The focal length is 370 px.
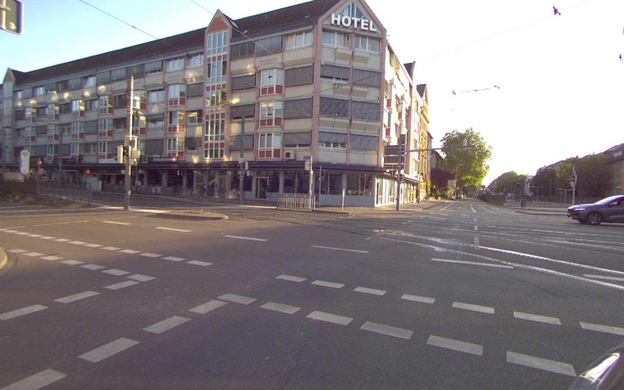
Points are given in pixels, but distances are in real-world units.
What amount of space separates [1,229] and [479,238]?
14.6 metres

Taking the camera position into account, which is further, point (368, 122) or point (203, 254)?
point (368, 122)

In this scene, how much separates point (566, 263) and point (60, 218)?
53.1 ft

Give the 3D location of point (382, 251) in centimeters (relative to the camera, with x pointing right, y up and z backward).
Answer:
(162, -127, -860)

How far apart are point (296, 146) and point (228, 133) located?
816 centimetres

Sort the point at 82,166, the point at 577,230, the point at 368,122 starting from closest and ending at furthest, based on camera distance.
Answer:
1. the point at 577,230
2. the point at 368,122
3. the point at 82,166

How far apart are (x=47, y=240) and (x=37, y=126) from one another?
202 feet

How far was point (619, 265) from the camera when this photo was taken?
7.93m

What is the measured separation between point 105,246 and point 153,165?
36.9m

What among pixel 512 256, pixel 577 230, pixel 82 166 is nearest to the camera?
pixel 512 256

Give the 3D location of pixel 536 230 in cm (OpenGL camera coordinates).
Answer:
(892, -137, -1497)

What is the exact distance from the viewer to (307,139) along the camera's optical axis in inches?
1341

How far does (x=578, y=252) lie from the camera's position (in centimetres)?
939

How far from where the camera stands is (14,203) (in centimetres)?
2047

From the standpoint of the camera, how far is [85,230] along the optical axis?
35.4 feet

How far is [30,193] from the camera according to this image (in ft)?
76.7

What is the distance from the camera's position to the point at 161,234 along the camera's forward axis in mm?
10323

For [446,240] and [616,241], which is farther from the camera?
[616,241]

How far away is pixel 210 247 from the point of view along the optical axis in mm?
8613

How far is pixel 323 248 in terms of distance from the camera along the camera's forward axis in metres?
8.91

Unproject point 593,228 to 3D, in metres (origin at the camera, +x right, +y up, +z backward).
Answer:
(12.53, -1.42, -16.89)

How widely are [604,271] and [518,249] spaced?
2566mm

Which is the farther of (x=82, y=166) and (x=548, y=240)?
(x=82, y=166)
